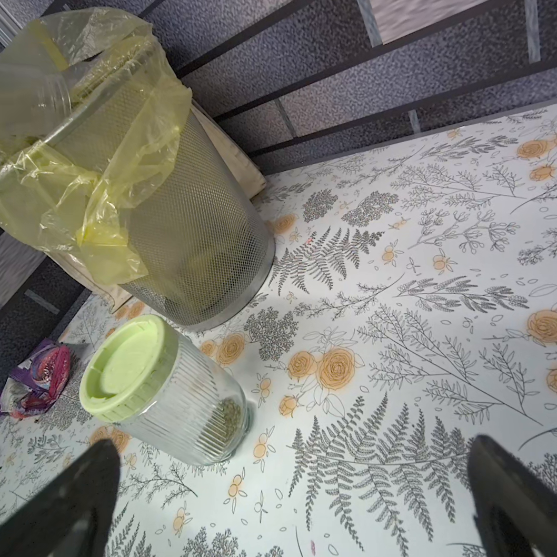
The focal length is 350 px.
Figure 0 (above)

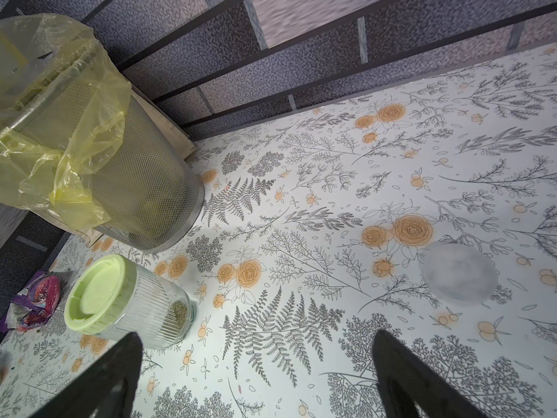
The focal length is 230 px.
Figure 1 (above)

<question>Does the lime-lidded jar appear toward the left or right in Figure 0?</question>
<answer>Left.</answer>
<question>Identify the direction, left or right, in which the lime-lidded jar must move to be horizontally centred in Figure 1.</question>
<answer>Right.</answer>
